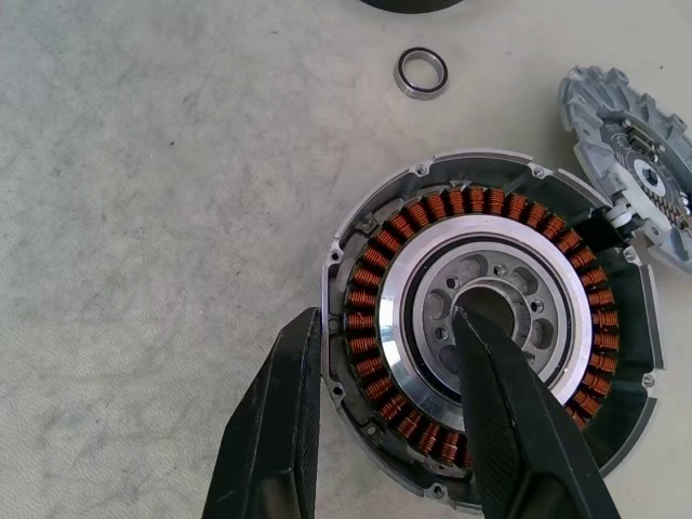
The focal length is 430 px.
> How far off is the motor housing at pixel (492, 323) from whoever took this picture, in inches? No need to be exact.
3 in
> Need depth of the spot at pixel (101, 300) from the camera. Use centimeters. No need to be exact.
13 cm
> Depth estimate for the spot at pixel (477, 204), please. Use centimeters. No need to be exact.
11 cm
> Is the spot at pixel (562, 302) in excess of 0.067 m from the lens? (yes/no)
Yes
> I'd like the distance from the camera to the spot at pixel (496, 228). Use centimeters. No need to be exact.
11 cm
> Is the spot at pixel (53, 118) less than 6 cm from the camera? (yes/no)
No
